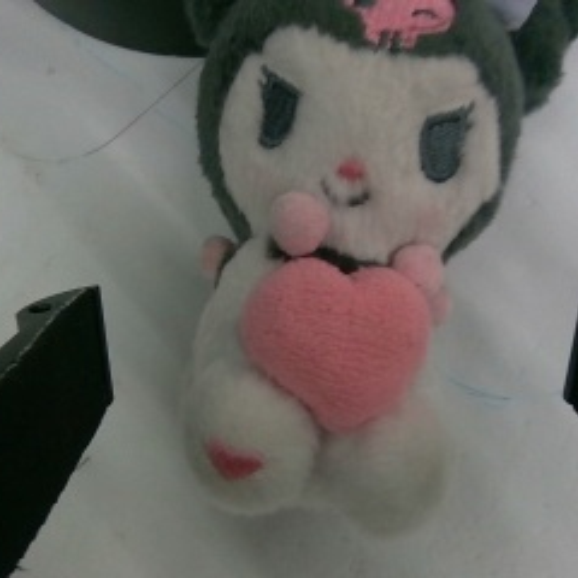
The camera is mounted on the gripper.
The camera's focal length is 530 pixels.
Check whether the pink heart measures more than 11 mm from side to side.
[1] Yes
[2] No
-> 1
Please estimate how far the plush toy located at column 369, row 95 lies from the pink heart located at column 333, row 326.
[1] 36 mm
[2] 25 mm
[3] 17 mm
-> 1
What's the distance to the pink heart from the camera position?
[1] 347 mm
[2] 77 mm
[3] 127 mm
[4] 210 mm
-> 2
What's the z-distance of the plush toy from the camera?
[1] 81 mm
[2] 40 mm
-> 1
